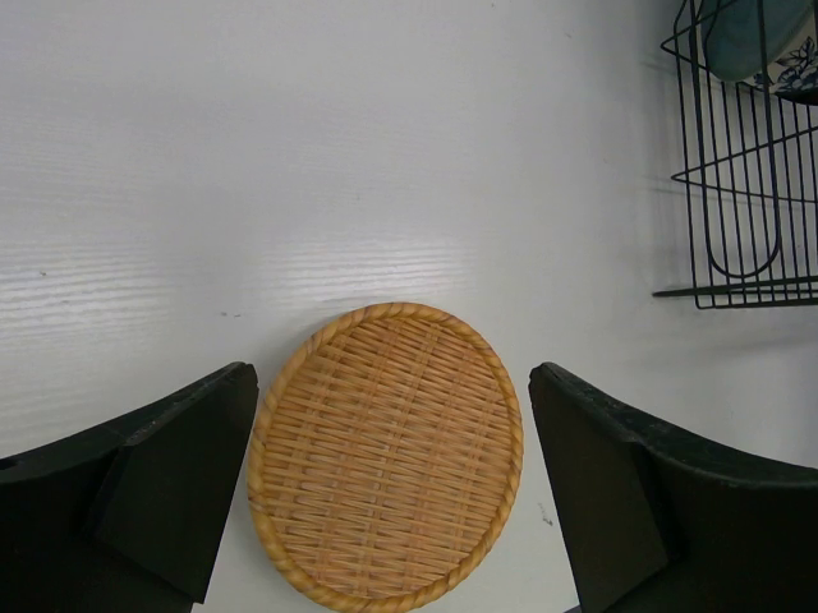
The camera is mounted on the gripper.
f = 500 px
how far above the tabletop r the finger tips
0.142 m.
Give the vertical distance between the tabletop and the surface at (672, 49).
0.000 m.
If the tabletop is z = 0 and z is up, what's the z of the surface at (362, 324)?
0.019 m.
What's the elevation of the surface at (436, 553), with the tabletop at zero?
0.015 m.
